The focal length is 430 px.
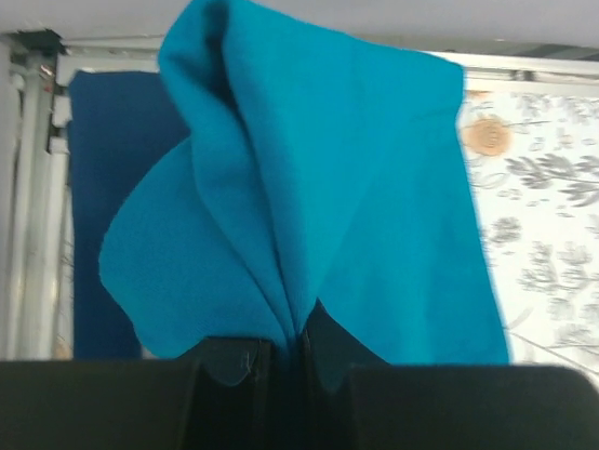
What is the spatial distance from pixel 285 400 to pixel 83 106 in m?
0.226

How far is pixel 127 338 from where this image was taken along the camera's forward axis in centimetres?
23.2

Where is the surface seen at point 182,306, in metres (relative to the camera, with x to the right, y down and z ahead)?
(-0.028, 0.019, 0.099)

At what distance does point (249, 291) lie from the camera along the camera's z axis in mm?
98

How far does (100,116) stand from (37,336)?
153 mm

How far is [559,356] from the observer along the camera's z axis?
10.96 inches

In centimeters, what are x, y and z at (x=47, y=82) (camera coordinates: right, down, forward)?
(-18.2, -10.2, 30.1)

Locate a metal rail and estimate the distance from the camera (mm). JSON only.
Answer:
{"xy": [34, 189], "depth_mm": 292}

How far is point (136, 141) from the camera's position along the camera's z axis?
25.1 centimetres

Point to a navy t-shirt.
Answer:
[116,200]

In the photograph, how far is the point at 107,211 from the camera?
241mm

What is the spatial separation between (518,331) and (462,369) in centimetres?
28.4

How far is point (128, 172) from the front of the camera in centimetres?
24.7

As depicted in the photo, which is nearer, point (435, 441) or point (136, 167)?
point (435, 441)

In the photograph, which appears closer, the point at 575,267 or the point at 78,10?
the point at 78,10

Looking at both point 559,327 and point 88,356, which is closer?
point 88,356

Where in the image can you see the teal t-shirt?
(309, 189)

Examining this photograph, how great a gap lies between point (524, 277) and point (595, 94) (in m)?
0.144

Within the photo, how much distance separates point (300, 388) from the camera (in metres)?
0.089

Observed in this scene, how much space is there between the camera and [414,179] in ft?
0.753
